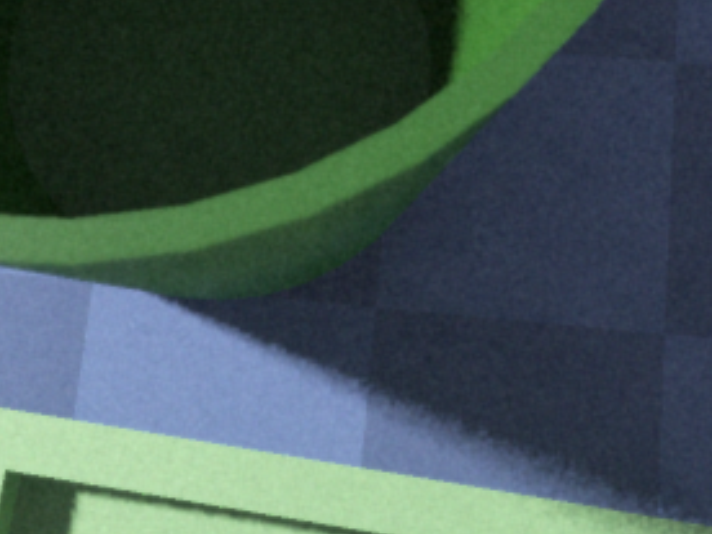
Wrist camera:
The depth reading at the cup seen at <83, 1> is seventeen centimetres.
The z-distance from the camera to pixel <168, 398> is sixteen centimetres.
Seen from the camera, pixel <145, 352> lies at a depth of sixteen centimetres.
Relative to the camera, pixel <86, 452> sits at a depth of fifteen centimetres.
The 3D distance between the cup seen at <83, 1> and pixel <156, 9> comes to one centimetre.
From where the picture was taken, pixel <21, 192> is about fifteen centimetres away.
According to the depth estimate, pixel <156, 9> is seventeen centimetres from the camera.
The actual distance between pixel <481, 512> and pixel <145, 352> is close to five centimetres.
